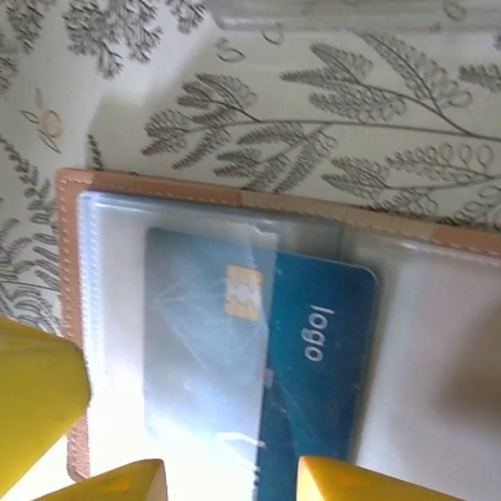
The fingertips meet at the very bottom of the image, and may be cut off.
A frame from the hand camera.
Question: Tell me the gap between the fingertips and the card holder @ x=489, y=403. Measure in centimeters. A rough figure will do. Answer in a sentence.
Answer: From the end effector fingertips to the card holder @ x=489, y=403 it is 5 cm.

